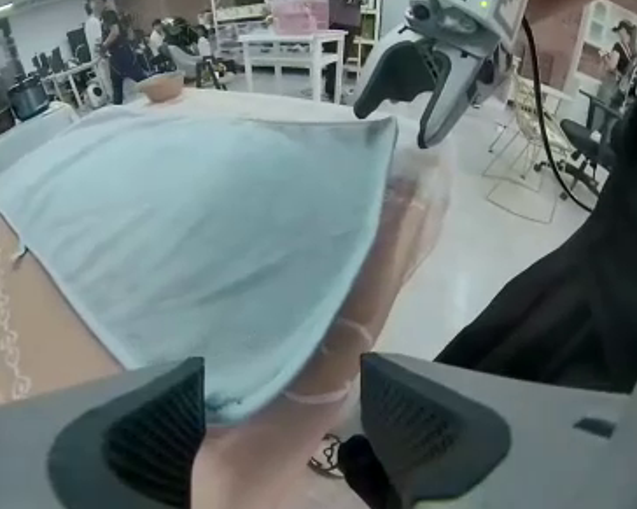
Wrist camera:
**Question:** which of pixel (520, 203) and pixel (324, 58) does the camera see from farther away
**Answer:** Pixel (324, 58).

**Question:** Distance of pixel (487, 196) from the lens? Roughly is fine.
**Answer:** Around 1.6 meters.

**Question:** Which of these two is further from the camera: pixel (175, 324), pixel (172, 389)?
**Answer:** Pixel (175, 324).

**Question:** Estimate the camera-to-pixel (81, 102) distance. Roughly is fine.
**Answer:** Around 2.9 meters.

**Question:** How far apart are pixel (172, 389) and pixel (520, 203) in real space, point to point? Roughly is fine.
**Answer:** Around 2.1 meters.

